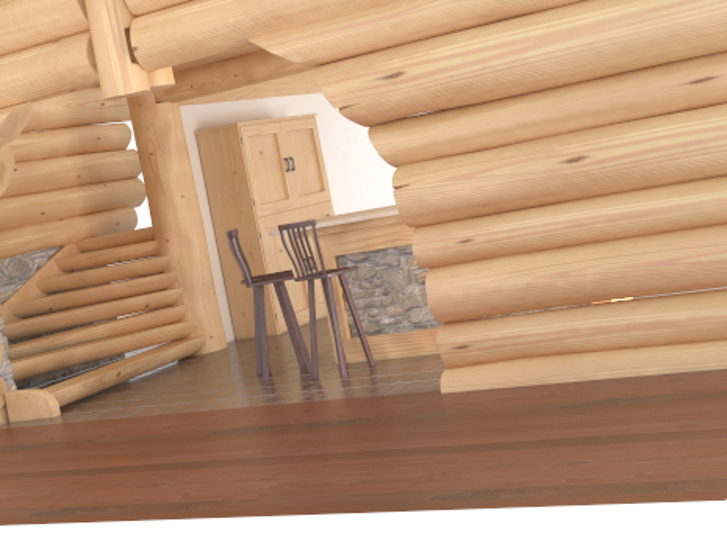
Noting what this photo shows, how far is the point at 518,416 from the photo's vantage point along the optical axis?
8.66 metres

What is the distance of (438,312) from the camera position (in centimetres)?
996

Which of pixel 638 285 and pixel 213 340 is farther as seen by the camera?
pixel 213 340

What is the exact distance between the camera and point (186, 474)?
8.64 m

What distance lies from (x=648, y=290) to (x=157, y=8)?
14.3ft

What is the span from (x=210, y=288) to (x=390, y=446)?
6.96 meters

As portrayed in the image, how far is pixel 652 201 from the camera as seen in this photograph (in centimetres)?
918

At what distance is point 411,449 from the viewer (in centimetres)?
824

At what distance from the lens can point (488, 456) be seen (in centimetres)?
774

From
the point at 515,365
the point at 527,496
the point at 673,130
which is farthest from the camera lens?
the point at 515,365

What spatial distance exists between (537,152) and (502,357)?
1454mm

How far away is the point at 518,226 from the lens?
9594mm

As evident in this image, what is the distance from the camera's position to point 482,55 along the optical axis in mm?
9455

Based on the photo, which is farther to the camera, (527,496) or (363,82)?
(363,82)

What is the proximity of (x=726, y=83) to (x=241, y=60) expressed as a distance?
21.1 feet

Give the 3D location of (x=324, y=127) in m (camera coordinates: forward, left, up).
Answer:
(18.33, 0.52, 1.92)

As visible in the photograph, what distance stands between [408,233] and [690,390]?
376 centimetres

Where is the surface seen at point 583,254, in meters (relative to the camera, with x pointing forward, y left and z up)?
(9.44, -1.45, 0.13)

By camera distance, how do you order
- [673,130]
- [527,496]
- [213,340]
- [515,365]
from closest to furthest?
[527,496] → [673,130] → [515,365] → [213,340]

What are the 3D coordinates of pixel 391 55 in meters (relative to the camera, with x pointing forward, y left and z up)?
(9.84, -0.20, 1.54)

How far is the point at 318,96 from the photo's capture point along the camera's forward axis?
1830 centimetres

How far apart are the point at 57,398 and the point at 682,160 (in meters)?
6.09

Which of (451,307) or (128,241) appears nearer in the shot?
(451,307)
